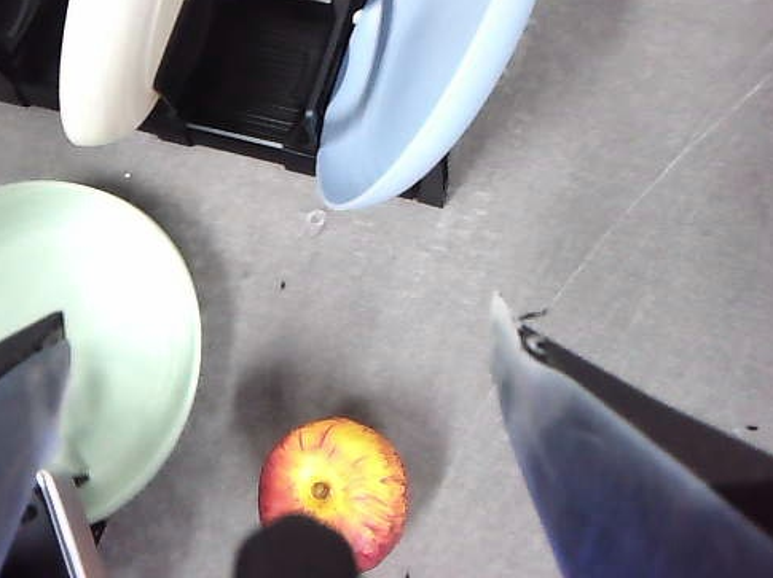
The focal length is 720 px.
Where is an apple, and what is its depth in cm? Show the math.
Pixel: (333, 470)
Opposite edges: (270, 454), (406, 518)
Apparent size = sqrt((406 - 270)^2 + (518 - 454)^2) = 150 px
Real size ≈ 6.8 cm
Depth = focal length * real size / apparent size = 720 * 6.8 / 150 = 32.6 cm
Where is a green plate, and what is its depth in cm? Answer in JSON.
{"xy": [23, 252], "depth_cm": 46.8}
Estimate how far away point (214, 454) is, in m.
0.406
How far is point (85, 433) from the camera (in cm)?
42.4
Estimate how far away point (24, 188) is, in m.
0.454
